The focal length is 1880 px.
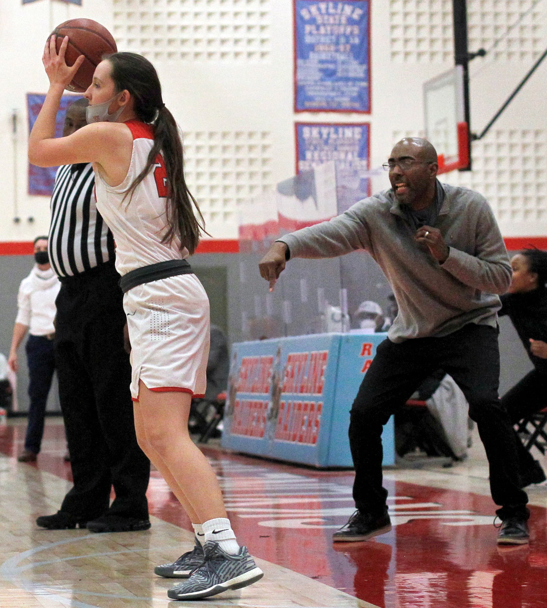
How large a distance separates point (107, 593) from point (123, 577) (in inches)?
19.9

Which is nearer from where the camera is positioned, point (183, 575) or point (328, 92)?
point (183, 575)

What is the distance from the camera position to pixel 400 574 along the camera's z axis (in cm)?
676

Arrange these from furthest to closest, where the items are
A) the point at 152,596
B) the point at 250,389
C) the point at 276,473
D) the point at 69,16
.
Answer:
the point at 69,16 → the point at 250,389 → the point at 276,473 → the point at 152,596

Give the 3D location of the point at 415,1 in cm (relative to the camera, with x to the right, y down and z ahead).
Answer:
(236, -503, 3127)

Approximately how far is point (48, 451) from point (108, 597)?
12466 mm

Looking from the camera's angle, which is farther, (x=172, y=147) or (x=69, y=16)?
(x=69, y=16)

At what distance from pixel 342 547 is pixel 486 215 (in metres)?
1.55

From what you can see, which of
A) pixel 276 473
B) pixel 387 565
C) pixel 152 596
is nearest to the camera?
pixel 152 596

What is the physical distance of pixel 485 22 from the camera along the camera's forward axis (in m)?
31.2

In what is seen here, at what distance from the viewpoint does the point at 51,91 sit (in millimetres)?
6734

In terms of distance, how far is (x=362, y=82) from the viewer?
31.1 m

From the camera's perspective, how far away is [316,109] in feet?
101

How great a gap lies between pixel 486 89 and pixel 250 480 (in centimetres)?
1916

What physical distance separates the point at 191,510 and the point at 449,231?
2.27 metres

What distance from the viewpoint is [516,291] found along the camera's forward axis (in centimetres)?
1173

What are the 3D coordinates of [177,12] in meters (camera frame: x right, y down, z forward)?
(-1.55, -4.70, 30.27)

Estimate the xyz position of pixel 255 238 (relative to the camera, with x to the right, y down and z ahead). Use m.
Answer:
(-0.19, -0.68, 19.47)

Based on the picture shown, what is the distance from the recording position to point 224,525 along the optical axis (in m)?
5.98

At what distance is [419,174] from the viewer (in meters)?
8.07

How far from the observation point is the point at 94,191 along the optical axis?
8195 mm

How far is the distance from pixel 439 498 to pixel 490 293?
3.15 metres

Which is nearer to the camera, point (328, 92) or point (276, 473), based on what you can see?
point (276, 473)
